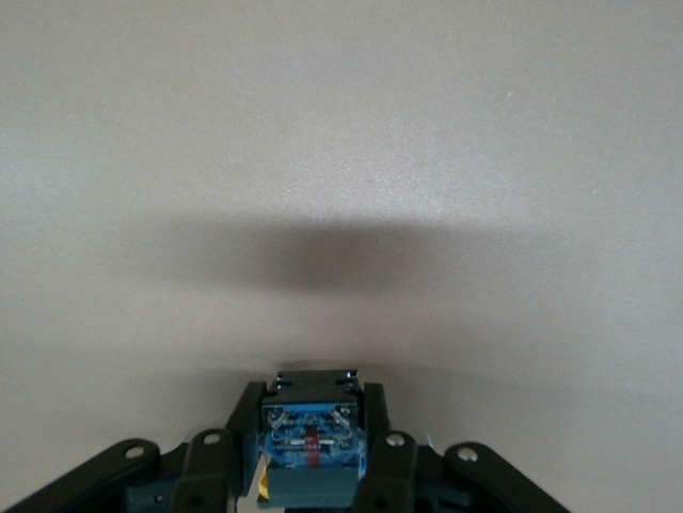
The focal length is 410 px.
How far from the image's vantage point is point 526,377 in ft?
0.585

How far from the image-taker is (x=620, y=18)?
16.4 centimetres

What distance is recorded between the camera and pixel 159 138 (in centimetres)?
17.8

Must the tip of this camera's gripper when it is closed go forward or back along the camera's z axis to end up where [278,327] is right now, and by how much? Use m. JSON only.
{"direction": "forward", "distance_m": 0.019}

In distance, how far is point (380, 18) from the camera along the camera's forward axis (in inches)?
6.64

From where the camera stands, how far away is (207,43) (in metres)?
0.174

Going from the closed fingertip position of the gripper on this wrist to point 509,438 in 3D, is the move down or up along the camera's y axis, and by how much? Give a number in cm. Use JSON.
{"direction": "down", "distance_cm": 2.0}

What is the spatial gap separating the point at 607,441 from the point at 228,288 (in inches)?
7.06

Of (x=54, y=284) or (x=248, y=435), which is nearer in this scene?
(x=248, y=435)

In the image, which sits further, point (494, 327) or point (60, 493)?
point (494, 327)

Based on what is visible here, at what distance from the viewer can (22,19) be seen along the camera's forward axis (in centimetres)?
17.7

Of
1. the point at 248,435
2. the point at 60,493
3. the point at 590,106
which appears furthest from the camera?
the point at 590,106

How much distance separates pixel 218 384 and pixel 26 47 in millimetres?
169

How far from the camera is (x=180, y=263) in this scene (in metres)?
0.183

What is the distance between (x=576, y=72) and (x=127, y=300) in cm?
21.5

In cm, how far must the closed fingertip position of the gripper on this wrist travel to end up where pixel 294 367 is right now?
2.6

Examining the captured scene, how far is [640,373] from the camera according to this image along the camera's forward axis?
0.176m

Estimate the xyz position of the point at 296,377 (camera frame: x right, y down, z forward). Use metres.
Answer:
(-0.019, 0.047, 0.162)

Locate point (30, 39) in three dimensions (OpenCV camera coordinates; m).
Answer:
(-0.136, -0.095, 0.178)

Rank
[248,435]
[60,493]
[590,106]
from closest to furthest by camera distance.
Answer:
[60,493], [248,435], [590,106]

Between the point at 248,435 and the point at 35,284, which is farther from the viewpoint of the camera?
the point at 35,284

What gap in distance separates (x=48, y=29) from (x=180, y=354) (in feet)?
0.499

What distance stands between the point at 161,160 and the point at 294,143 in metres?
0.059

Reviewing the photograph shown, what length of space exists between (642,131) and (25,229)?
27.0 cm

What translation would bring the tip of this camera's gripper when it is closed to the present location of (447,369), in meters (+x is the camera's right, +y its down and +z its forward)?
(0.056, -0.011, 0.016)

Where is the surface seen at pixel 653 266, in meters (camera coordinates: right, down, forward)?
(0.130, 0.004, 0.171)

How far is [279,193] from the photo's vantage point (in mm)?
178
